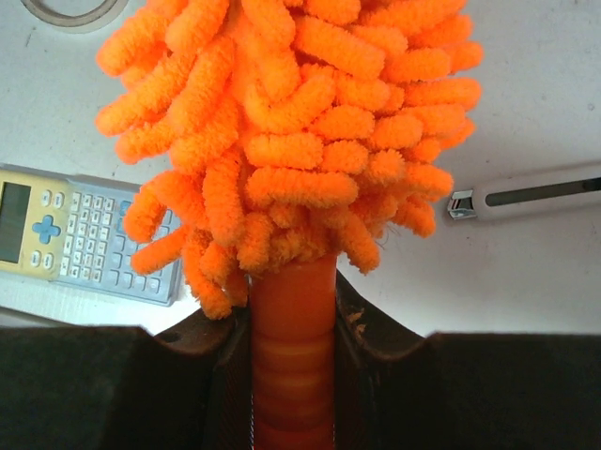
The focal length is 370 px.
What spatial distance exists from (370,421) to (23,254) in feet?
1.021

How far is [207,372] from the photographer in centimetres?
6.0

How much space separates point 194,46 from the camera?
3.00 inches

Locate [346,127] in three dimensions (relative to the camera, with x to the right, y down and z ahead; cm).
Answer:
(1.0, -2.1, 7.8)

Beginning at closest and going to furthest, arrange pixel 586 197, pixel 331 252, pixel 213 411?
pixel 213 411
pixel 331 252
pixel 586 197

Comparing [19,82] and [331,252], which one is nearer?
[331,252]

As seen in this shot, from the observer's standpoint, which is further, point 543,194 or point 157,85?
point 543,194

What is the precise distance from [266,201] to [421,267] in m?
0.221

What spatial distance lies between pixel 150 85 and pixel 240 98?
0.065ft

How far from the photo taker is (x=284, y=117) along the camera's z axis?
7.7 cm

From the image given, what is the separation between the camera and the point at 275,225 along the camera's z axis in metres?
0.087

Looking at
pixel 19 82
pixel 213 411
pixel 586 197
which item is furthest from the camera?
pixel 19 82

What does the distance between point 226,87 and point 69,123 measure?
277mm

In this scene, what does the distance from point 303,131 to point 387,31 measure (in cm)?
2.8

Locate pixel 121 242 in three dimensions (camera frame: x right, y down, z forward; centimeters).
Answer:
(-13.2, 1.0, 27.4)

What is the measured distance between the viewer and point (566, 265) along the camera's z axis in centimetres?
27.1

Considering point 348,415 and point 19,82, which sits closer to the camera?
point 348,415

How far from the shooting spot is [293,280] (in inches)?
3.70

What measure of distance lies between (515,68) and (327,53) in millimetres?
265

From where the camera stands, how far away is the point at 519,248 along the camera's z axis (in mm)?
273

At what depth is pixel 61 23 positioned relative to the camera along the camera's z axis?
0.293m

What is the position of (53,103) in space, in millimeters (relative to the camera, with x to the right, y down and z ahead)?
(-197, -101, 295)

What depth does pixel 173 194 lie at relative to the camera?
84 millimetres
